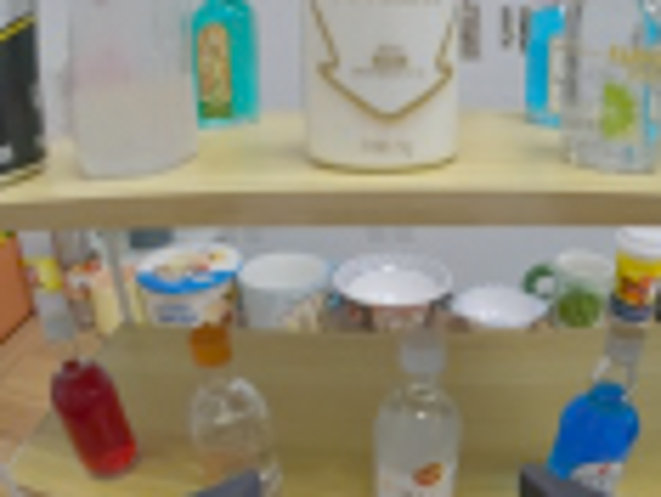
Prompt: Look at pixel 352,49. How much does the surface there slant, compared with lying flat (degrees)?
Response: 89

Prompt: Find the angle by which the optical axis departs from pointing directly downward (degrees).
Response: 67

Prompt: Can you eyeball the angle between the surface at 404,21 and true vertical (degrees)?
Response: 1

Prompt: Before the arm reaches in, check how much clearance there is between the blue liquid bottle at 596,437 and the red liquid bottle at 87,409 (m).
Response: 0.214

